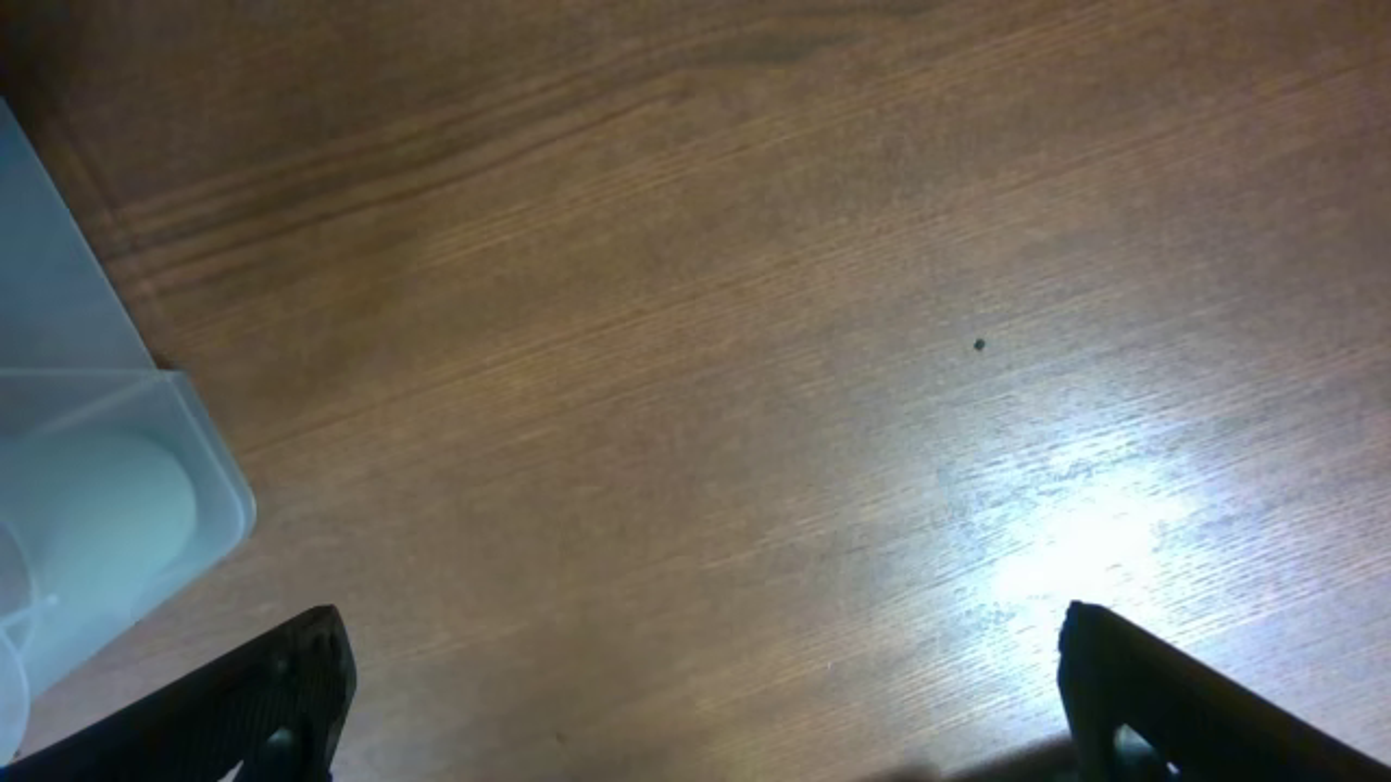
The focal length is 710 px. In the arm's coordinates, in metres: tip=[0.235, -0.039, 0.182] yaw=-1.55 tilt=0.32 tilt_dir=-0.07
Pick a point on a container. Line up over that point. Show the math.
Container: pixel (127, 509)
Where the gripper would land: (677, 425)
Error right in the image ≈ -0.211 m
Error up in the image ≈ -0.030 m
Image right, in the arm's axes = (cos(yaw), sin(yaw)) = (cos(-1.55), sin(-1.55)) = (0.021, -1.000)
Image up, in the arm's axes = (-sin(yaw), cos(yaw)) = (1.000, 0.021)
Move = error right × image right + error up × image up = -0.211 × (0.021, -1.000) + (-0.030) × (1.000, 0.021) = (-0.034, 0.210) m
New position = tip + move = (0.235, -0.039) + (-0.034, 0.210) = (0.201, 0.171) m
Length of the move = √((-0.034)² + 0.210²) = 0.213 m
Lined up before the move (within 0.02 m)? 0.213 ≥ 0.02, so no
